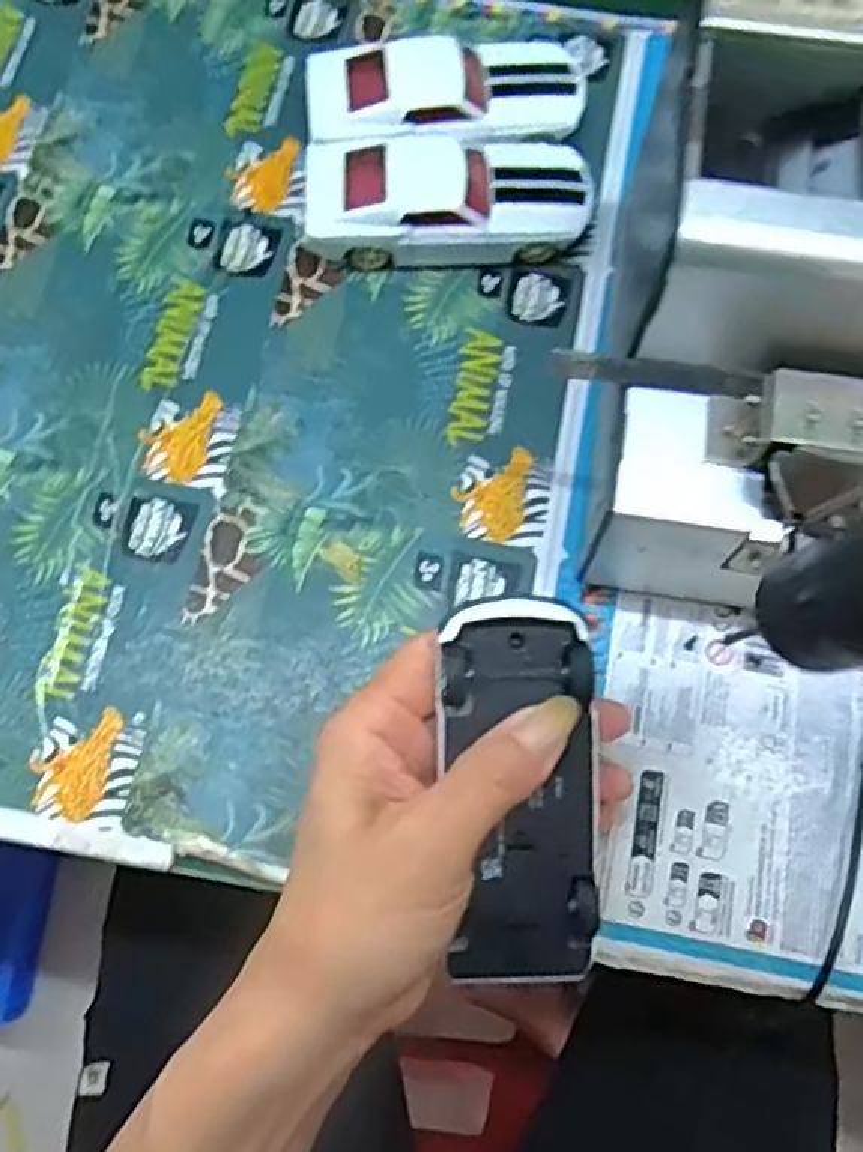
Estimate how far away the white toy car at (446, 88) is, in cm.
42.1
